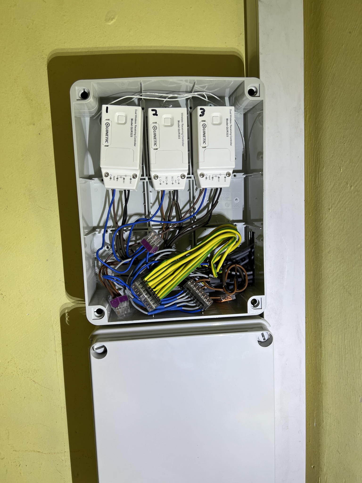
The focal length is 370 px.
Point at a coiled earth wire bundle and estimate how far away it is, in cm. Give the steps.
Location: (194, 259)
Opposite edges: (149, 286), (238, 232)
Apparent size = √((238 - 149)² + (286 - 232)²) = 104 px
True size ≈ 12.0 cm
Depth = focal length · true size / apparent size = 370 · 12.0 / 104 = 42.7 cm
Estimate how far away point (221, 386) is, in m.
0.416
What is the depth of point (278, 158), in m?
0.471
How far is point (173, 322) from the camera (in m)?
0.429
